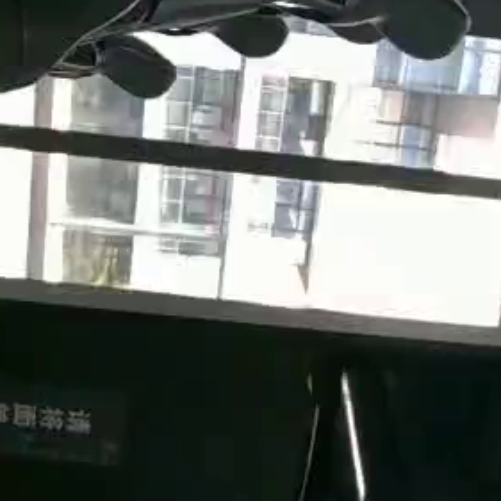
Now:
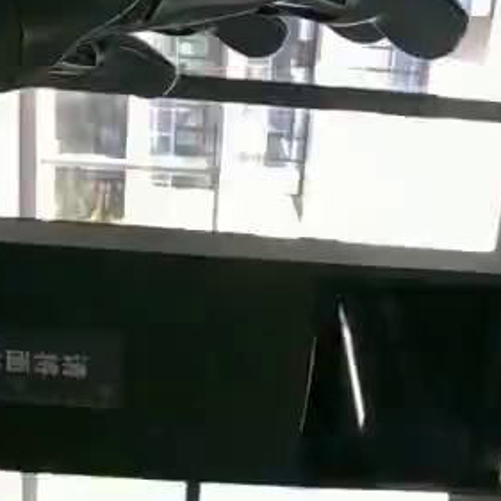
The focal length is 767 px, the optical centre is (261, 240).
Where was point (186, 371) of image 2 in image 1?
[186, 431]
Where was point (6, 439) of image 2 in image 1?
[11, 492]
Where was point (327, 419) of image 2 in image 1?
[324, 485]
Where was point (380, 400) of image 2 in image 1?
[378, 468]
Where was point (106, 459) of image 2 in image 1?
out of view
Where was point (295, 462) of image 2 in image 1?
out of view
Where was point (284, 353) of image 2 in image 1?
[281, 417]
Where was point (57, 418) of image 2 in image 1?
[60, 472]
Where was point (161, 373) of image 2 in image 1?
[162, 432]
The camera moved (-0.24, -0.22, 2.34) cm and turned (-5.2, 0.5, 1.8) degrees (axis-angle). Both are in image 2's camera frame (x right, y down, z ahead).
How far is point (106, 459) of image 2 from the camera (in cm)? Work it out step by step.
Match in image 1: out of view, so can't triangulate
Depth ≈ 45.2 cm
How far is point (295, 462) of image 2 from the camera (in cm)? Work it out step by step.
Match in image 1: out of view, so can't triangulate
Depth ≈ 46.2 cm
